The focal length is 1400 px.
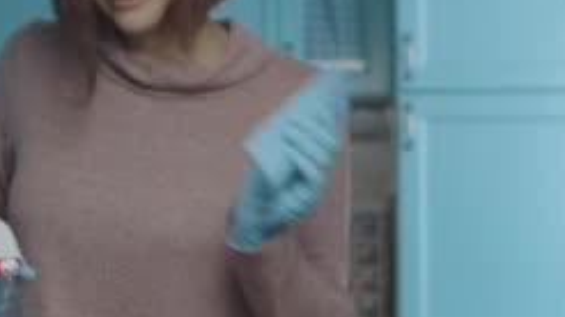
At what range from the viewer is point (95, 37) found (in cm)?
146

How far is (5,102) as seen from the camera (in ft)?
4.93

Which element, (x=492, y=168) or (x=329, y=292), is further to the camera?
(x=492, y=168)

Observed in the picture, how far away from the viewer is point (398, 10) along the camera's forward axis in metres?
3.12

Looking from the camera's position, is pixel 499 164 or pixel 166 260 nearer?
pixel 166 260

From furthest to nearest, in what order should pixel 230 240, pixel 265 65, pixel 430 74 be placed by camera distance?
1. pixel 430 74
2. pixel 265 65
3. pixel 230 240

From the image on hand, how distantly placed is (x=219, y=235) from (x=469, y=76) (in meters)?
1.78

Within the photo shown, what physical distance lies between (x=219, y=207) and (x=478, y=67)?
1776 millimetres

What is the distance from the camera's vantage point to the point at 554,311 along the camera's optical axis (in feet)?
10.2

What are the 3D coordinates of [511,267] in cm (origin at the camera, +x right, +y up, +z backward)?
(51, -24, -311)

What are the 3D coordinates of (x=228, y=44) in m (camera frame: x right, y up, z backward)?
(-0.06, 0.12, -1.49)

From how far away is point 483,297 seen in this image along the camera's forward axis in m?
3.11

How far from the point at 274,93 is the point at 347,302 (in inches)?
9.3

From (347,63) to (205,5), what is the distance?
1.81m

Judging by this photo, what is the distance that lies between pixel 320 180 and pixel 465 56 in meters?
2.02

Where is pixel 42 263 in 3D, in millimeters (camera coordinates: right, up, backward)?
(-246, -107, -1430)

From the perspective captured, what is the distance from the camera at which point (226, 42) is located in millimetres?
1496

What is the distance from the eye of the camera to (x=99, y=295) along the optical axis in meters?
1.41

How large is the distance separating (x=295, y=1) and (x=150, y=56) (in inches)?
69.0

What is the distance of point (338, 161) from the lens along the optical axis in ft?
4.56

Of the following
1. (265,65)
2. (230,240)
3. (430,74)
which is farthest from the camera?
(430,74)

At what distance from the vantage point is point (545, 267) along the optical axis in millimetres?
3114

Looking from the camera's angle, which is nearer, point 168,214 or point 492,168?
point 168,214
